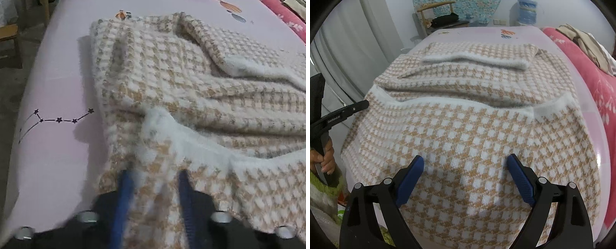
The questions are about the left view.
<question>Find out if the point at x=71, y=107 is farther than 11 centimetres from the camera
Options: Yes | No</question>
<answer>Yes</answer>
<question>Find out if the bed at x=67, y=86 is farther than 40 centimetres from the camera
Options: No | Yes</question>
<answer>No</answer>
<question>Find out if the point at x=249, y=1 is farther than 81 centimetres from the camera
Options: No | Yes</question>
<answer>No</answer>
